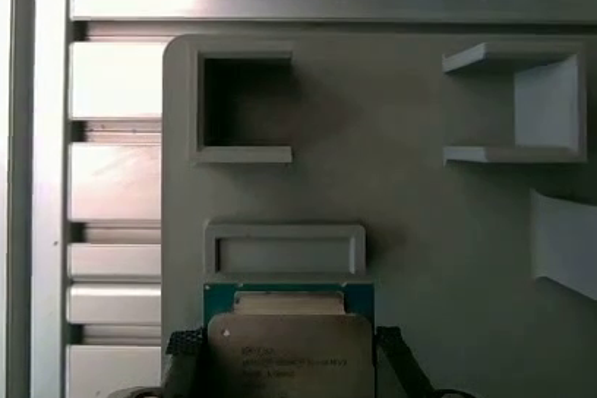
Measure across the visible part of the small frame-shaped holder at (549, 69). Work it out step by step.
Physical span ≈ 3.8 cm
Opposite edges: (514, 41), (514, 163)
Span in pixels = 163 - 41 = 122 px
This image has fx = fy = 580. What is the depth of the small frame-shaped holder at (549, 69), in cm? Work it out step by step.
Distance = focal length · physical span / span in pixels = 580 · 3.8 / 122 = 18.1 cm
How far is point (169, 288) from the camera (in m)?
0.220
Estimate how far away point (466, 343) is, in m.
0.219
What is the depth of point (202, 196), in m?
0.221
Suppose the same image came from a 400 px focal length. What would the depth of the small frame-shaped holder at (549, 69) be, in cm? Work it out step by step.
Distance = focal length · physical span / span in pixels = 400 · 3.8 / 122 = 12.5 cm
